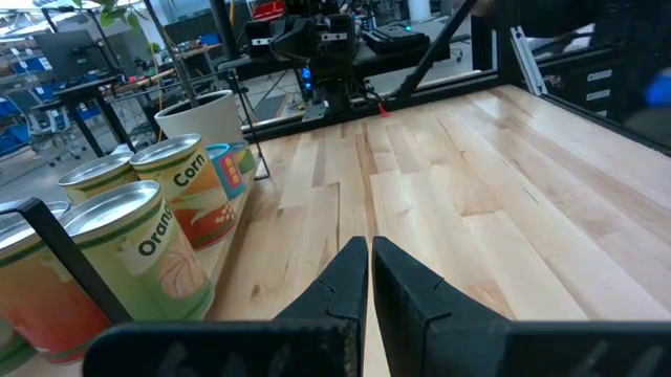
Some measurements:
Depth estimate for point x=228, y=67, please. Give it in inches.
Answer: 44.6 inches, roughly.
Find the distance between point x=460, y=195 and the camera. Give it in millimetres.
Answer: About 398 millimetres from the camera.
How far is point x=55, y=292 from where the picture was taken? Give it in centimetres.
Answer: I'd estimate 21.5 centimetres.
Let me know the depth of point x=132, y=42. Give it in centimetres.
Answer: I'd say 424.0 centimetres.
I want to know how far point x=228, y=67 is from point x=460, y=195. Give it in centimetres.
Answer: About 99.0 centimetres, straight-line.
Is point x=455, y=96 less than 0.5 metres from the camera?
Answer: no
